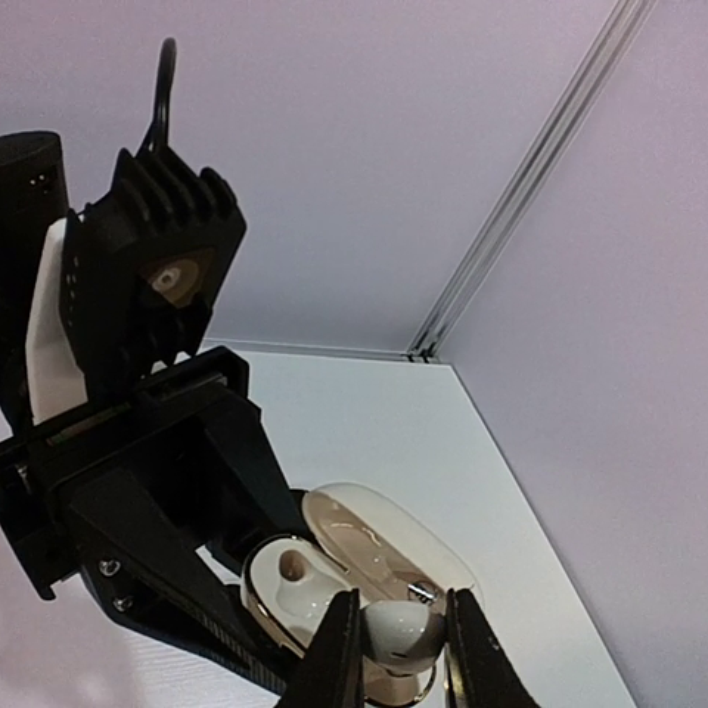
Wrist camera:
Q: What forward distance along the tool axis separates the fingertips from the white gold-rimmed charging case at x=379, y=552?
A: Roughly 1.8 centimetres.
Q: Could you estimate how far the white earbud at x=404, y=634 is from the fingertips of the gripper?
A: Estimated at 1.3 centimetres.
Q: lateral delta fingertips to the white gold-rimmed charging case at x=379, y=552
A: Approximately 0.5 centimetres left.
